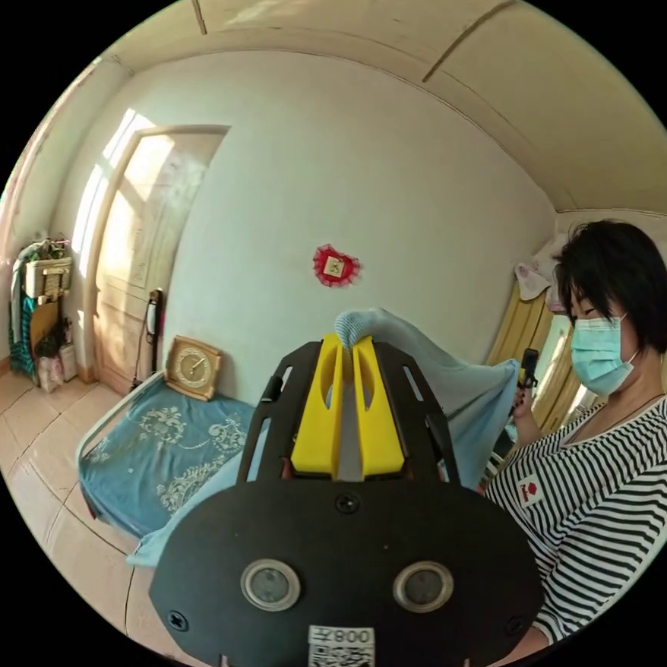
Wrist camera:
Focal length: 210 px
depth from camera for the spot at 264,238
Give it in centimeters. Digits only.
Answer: 112.5
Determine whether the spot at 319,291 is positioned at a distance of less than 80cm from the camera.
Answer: No
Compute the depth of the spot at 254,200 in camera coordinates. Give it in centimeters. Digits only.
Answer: 106.0
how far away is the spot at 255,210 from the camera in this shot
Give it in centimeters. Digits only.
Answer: 107.6
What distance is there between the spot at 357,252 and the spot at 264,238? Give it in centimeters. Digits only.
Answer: 54.8
